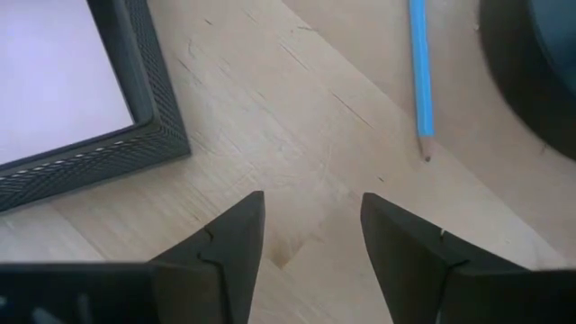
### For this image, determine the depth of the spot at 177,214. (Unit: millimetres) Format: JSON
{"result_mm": 132}

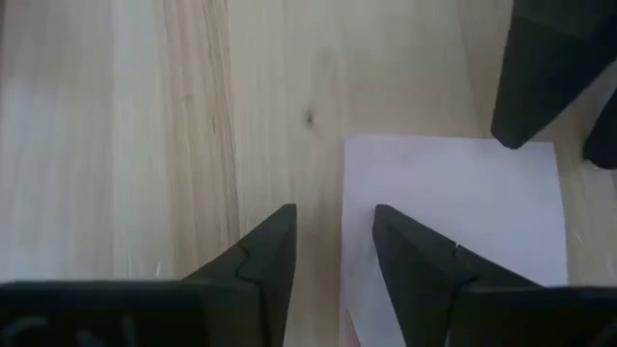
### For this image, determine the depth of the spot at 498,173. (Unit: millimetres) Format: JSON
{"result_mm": 116}

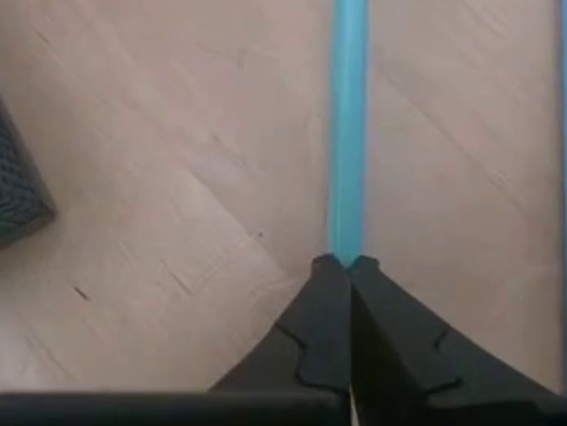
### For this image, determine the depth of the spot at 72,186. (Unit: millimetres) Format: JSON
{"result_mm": 99}

